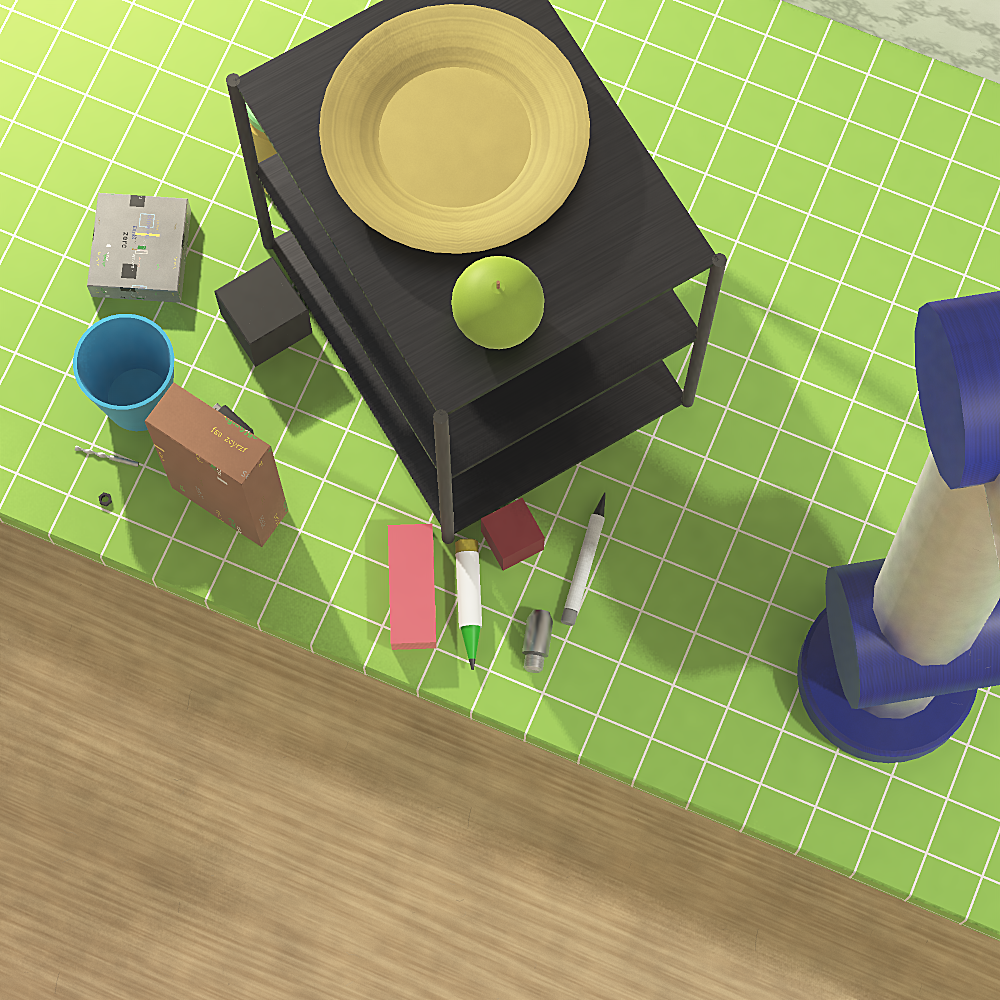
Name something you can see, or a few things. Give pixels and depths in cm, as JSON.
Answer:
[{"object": "block", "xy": [512, 534], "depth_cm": 209.5}]

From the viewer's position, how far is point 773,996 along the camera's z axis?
8.750 ft

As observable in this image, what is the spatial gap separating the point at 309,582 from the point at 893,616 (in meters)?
0.518

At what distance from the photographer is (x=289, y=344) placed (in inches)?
85.55

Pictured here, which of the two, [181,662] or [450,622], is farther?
[181,662]

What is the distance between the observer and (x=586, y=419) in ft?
7.074

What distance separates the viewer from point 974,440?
1436mm

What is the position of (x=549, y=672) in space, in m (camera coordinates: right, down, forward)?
(0.040, 0.138, 2.103)

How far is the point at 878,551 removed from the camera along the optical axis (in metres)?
2.131

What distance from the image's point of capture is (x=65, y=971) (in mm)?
2672

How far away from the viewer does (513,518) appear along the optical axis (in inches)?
82.64

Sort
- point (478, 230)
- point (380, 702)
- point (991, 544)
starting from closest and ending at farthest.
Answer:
1. point (991, 544)
2. point (478, 230)
3. point (380, 702)

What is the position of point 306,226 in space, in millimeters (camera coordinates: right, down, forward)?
(-150, -212, 2034)

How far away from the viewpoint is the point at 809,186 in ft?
7.283

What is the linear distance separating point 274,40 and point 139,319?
317mm

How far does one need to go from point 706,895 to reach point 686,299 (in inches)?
30.10

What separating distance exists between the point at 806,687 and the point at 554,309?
40.9cm
